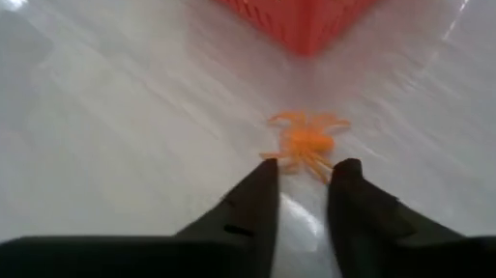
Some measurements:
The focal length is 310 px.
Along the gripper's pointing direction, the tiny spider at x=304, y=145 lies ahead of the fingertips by 1.0 cm.
